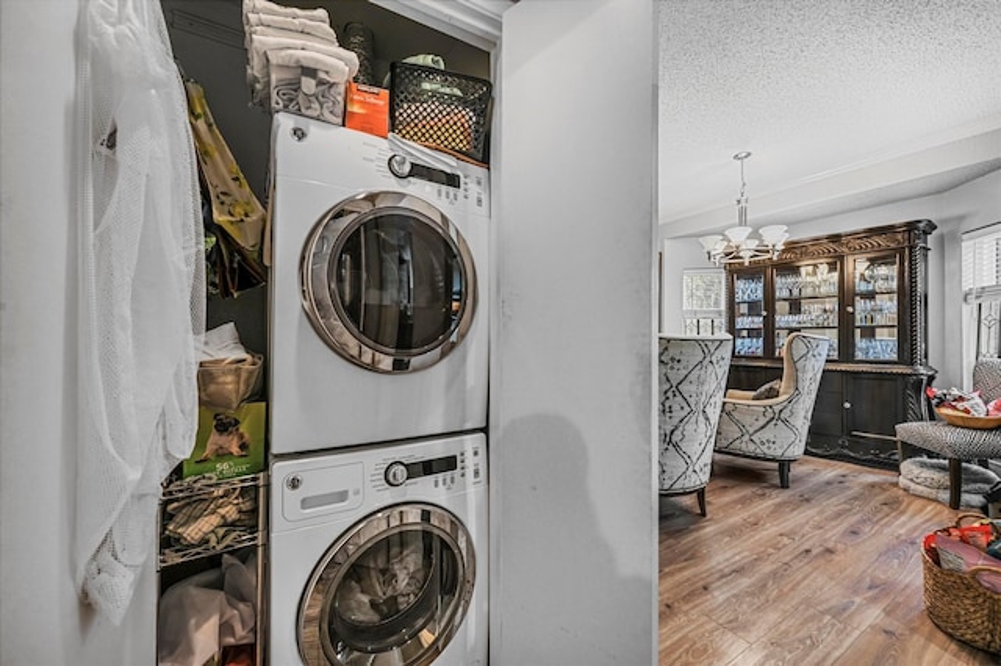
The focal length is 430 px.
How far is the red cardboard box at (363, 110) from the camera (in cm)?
116.7
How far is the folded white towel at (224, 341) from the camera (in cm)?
109.7
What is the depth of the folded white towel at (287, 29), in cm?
113.8
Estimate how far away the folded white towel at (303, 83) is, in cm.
108.9
